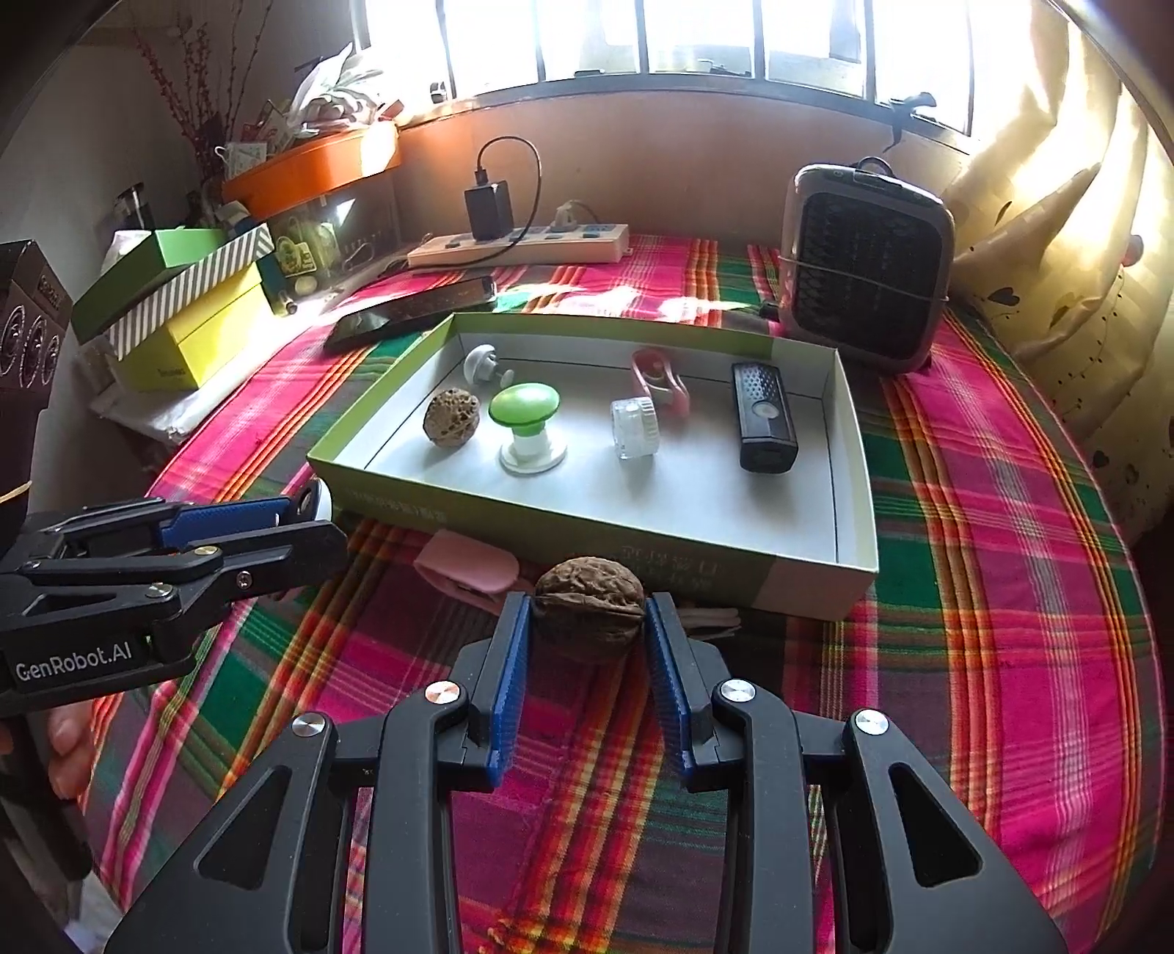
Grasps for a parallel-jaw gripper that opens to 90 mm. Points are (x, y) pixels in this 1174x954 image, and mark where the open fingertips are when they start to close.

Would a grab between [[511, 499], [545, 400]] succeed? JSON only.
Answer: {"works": true}

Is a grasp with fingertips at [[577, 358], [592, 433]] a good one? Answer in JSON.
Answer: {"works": false, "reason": "slips"}

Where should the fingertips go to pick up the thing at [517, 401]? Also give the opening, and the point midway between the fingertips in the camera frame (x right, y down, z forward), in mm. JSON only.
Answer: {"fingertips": [[478, 456], [586, 432]], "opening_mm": 54, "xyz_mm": [-25, -24, 219]}

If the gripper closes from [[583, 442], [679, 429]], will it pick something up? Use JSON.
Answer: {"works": true}

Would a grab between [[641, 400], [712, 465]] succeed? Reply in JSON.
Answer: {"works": false, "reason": "slips"}

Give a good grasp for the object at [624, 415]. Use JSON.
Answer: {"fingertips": [[594, 451], [677, 443]]}

